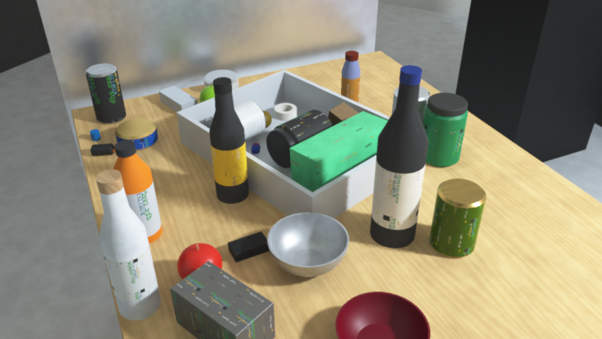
Between the surface at (375, 299) and the bowl at (308, 243), how far is it in millimeters? Just the number.
171
Which one is deeper in the image, the can at (457, 217) or the jar at (445, 128)?
jar
The bottle at (139, 187) is how far from the camera in millimeters? Just the number.
865
What is the depth value of the surface at (214, 264) in millimeters? Just the number.
823
The surface at (395, 94) is further than the surface at (128, 144) by how much in millimeters? Just the number.
286
please estimate depth for the bowl at (308, 243)
In millimeters, please. Just the number.
918
What's the camera depth reading for the surface at (253, 192) in millimeters? Just the number.
1044
depth of the surface at (375, 299)
In millimeters, please. Just the number.
789
